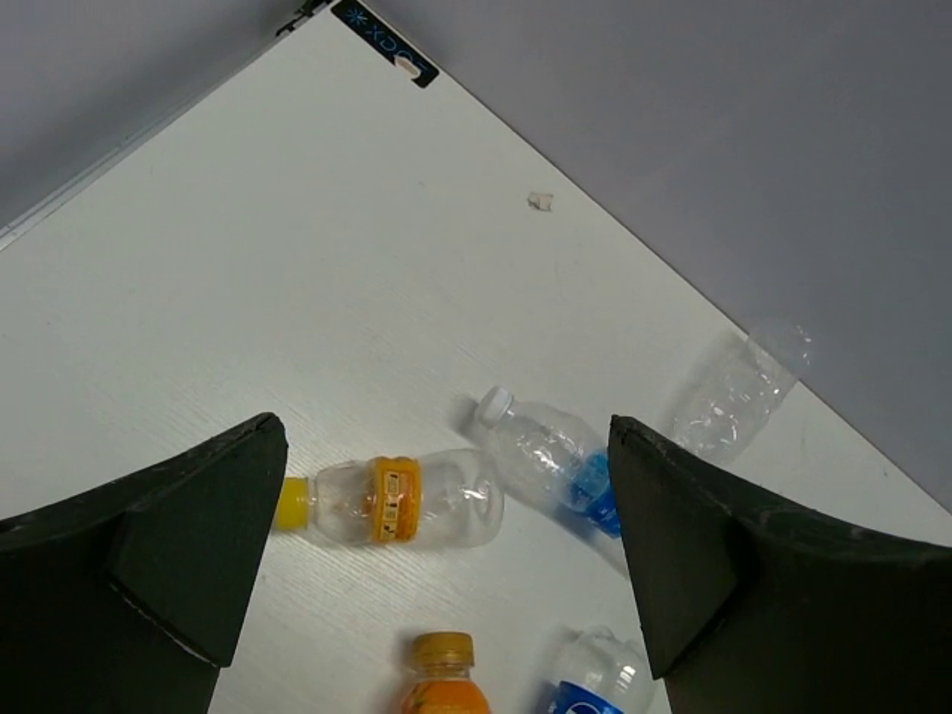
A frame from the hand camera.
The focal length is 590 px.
Input: If the white cap at pixel [497, 400] stays put, does the gripper need to shift left to align with it? (Y/N)
Output: N
Input: Quick one: left or right to line the gripper up with the bottle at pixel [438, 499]?
Output: left
Input: Would a 5 cm advance along the gripper axis leave the fingertips short of the level of the bottle? (Y/N)
Output: Y
